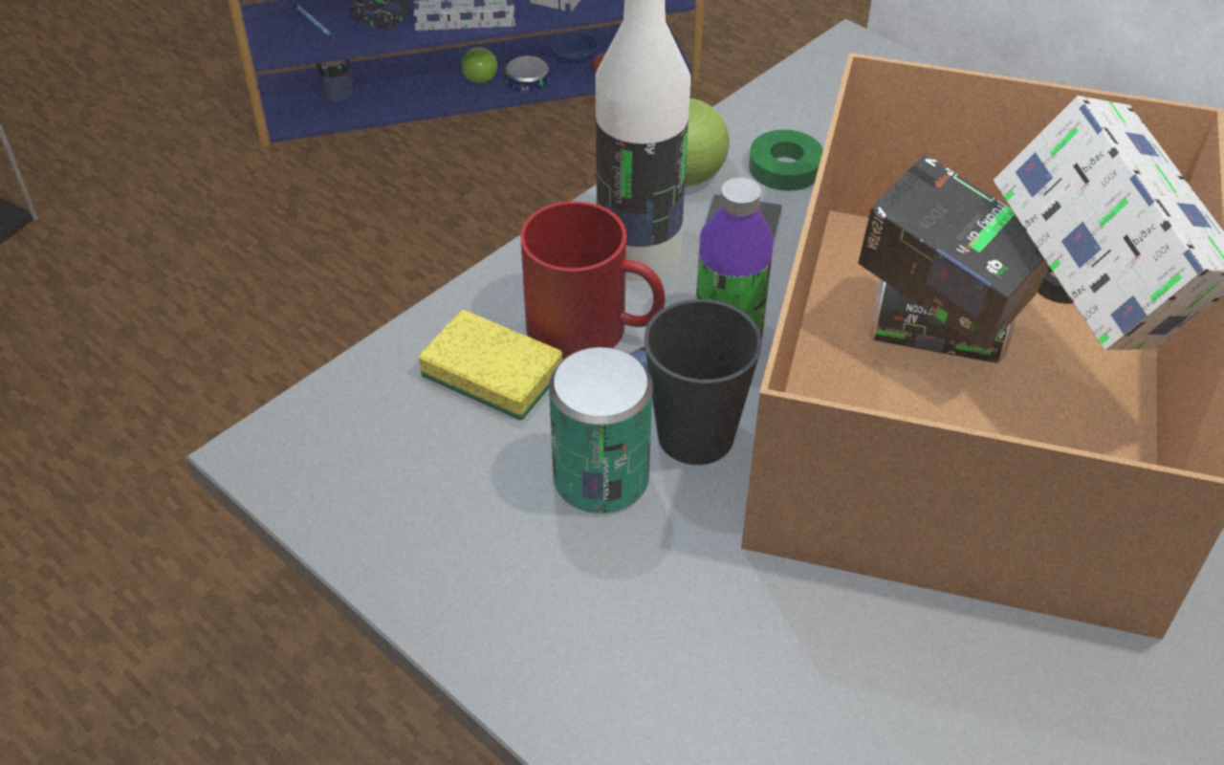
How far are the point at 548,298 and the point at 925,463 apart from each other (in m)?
0.346

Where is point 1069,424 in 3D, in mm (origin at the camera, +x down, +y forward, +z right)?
(33, 1092, 364)

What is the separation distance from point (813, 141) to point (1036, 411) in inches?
14.33

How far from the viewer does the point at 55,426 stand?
2.123 meters

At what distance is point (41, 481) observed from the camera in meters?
2.049

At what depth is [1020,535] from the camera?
0.921m

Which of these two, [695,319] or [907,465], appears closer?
[907,465]

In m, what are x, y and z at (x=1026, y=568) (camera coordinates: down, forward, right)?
(0.128, 0.943, 0.285)

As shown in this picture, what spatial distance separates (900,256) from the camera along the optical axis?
3.464 ft

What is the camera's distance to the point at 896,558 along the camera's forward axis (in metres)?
0.973

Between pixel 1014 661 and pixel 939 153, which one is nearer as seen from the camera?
pixel 1014 661

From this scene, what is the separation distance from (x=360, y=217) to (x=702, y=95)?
73.3cm

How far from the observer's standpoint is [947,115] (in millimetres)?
1164

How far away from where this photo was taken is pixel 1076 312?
1179 millimetres

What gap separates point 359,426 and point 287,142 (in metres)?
1.650

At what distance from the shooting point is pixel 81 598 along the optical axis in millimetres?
1908

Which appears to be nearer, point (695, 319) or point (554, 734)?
point (554, 734)
